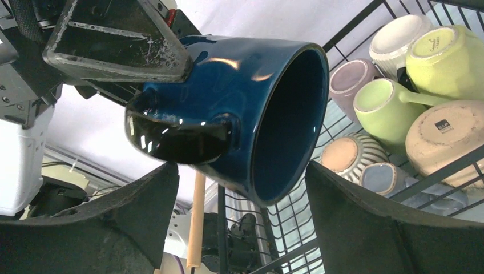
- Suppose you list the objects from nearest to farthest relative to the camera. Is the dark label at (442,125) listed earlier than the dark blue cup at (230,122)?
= no
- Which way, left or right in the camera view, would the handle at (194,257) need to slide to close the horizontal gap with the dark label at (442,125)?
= right
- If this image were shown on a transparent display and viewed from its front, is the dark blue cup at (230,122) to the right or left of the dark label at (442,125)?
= left
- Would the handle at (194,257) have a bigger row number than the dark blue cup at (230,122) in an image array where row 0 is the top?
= yes
